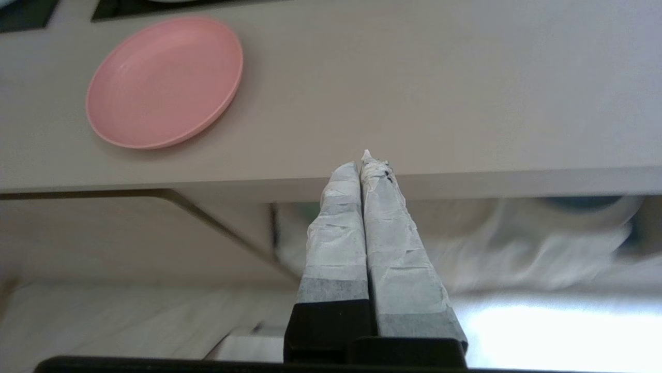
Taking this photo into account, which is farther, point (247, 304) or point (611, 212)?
point (247, 304)

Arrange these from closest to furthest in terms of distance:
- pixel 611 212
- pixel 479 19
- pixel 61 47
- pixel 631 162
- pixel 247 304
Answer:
pixel 631 162
pixel 479 19
pixel 61 47
pixel 611 212
pixel 247 304

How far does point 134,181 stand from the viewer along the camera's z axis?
37.4cm

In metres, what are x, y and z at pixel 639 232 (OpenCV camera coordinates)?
(0.647, 0.091, 0.693)

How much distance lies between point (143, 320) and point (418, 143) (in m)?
1.332

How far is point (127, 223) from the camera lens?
51.4cm

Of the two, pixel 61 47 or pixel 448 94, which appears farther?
pixel 61 47

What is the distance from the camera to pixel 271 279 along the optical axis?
97.2cm

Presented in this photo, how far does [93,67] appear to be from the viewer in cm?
46.4

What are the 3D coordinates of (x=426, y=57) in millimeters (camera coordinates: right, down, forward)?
(110, -151, 383)

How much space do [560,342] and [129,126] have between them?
4.103ft

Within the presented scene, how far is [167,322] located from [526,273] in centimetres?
119.6

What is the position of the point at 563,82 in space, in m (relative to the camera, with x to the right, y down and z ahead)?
(0.242, -0.111, 0.343)

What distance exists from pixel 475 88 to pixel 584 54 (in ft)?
0.402

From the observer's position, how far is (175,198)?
0.427 metres

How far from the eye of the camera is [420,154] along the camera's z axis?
13.10 inches

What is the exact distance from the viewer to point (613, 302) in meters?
1.032

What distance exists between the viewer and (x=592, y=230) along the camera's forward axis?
2.201ft

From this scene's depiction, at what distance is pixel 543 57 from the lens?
0.359 meters

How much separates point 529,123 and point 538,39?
0.116 metres

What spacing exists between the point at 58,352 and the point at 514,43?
66.89 inches

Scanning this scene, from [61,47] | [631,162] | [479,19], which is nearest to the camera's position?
[631,162]

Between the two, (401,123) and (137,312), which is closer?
(401,123)
